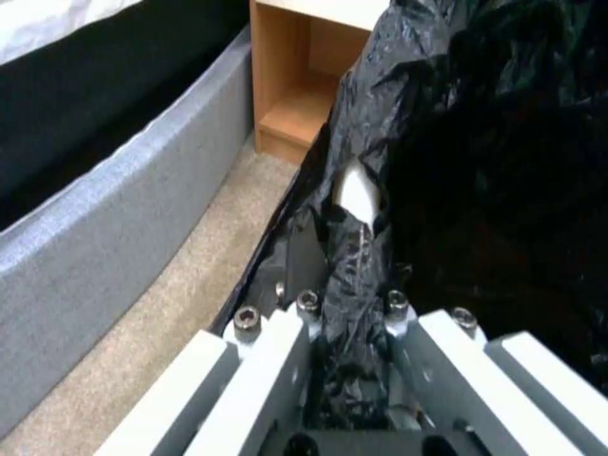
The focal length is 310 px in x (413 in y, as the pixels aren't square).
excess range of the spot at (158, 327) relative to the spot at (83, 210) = 4 in.
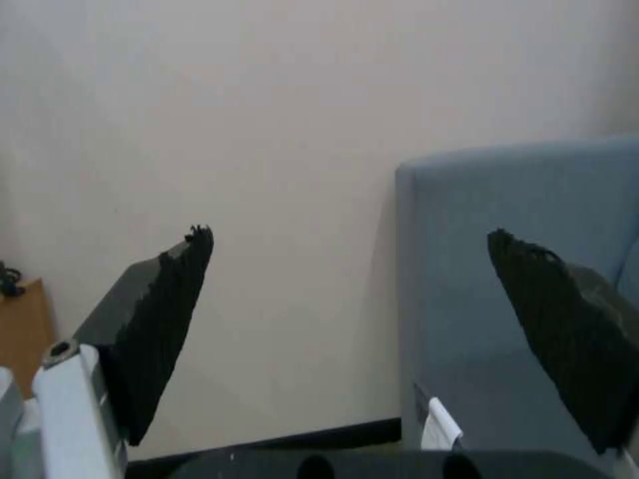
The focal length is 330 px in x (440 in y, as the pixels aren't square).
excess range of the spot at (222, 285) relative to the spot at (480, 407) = 12 in.
